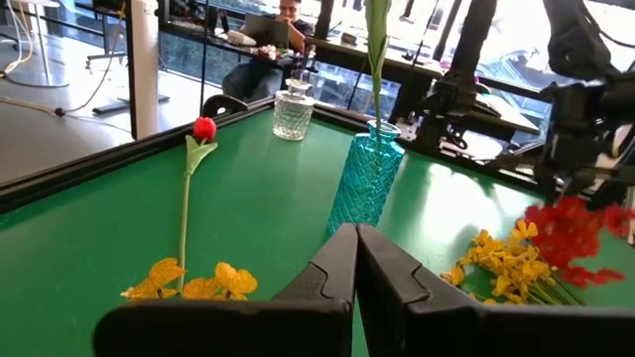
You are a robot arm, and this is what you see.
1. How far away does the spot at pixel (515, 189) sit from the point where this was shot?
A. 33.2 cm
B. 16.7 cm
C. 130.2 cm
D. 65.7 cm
D
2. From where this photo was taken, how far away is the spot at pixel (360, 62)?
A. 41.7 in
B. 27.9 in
A
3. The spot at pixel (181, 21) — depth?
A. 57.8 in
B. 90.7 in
B
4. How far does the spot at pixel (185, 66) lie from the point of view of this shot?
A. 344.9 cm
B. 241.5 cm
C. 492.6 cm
A
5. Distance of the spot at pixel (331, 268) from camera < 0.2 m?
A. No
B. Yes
B
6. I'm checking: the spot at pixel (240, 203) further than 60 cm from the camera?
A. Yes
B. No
B
